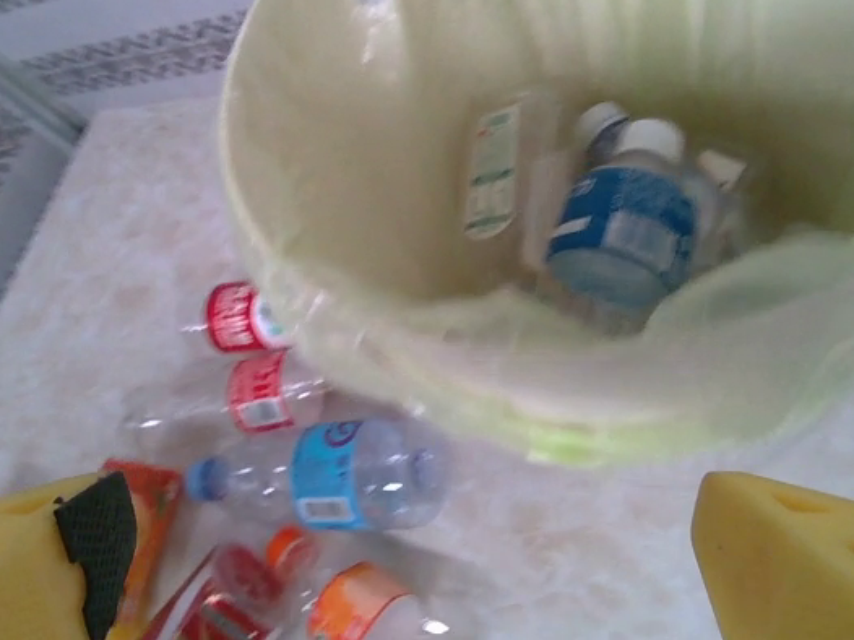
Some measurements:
Prompt: In image coordinates, must the blue-label bottle at pixel (625, 215) move up or down to reach the liner at pixel (799, 337)?
Response: down

Prompt: Moving the blue-label bottle at pixel (625, 215) so it sits at the liner at pixel (799, 337): farther from the camera, or closer to the camera?
Response: closer

Prompt: From the camera's perspective, does the hand sit right or left of the blue-label bottle at pixel (625, 215)?
Response: left

Prompt: Which side of the liner at pixel (799, 337) are the gripper jaws on in the image, right or left?
Response: left

